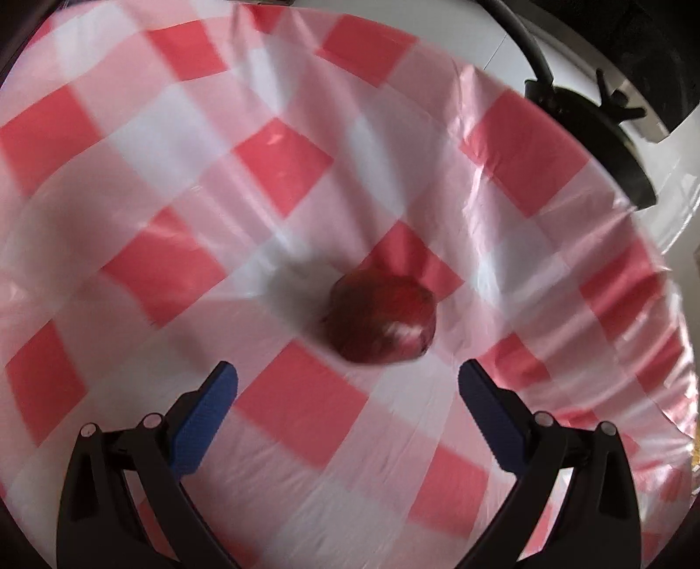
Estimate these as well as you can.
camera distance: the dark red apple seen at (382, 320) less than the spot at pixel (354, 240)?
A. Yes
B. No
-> A
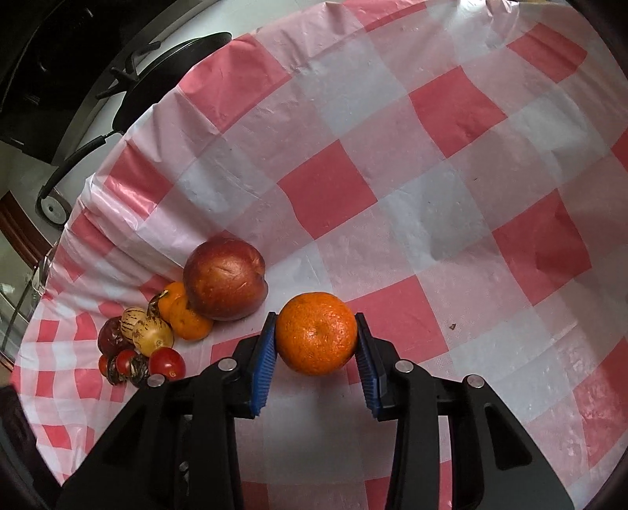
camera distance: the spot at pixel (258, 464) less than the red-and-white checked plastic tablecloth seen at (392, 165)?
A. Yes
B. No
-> A
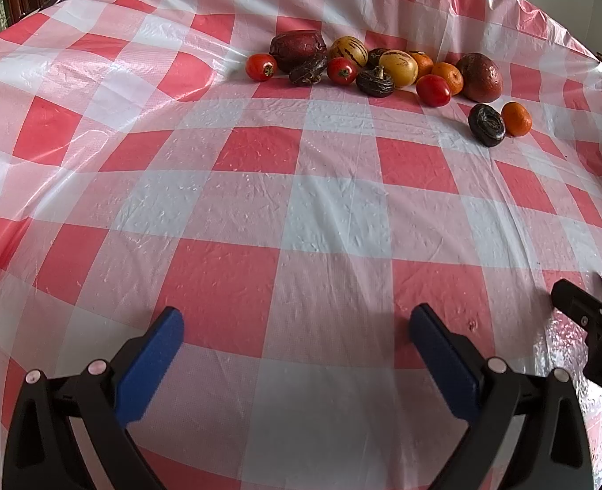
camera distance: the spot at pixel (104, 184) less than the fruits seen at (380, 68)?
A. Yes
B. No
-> A
